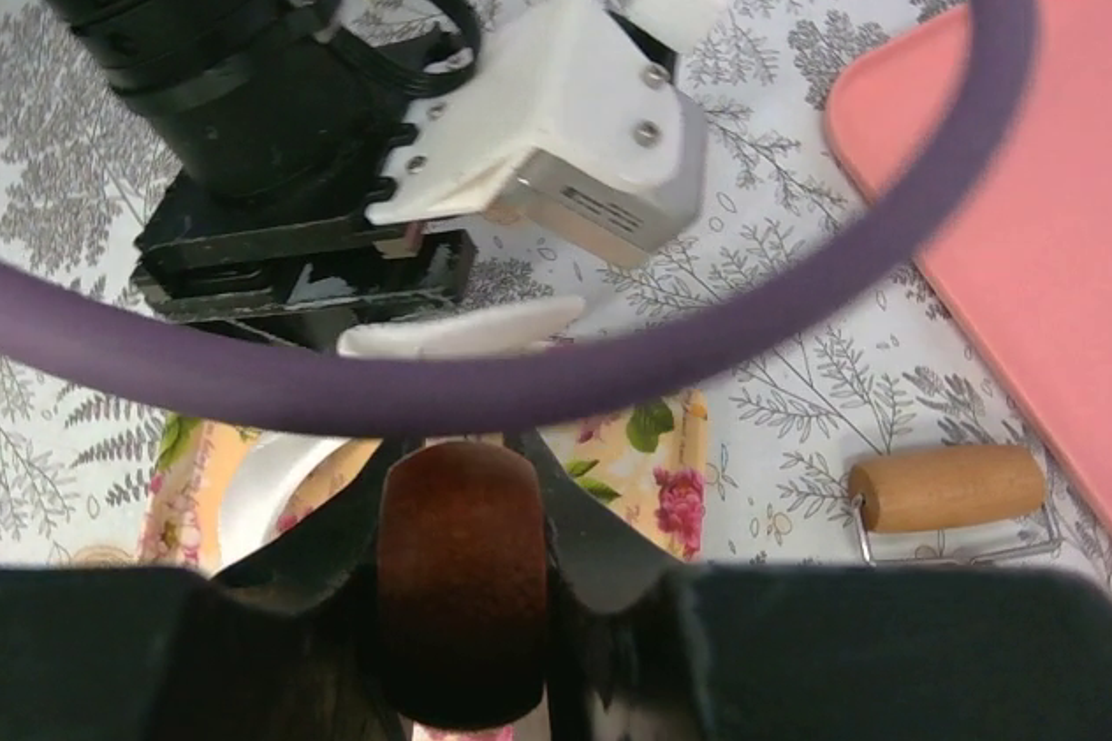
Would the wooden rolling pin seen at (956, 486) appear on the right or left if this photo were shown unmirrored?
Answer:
right
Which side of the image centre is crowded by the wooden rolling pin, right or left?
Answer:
right
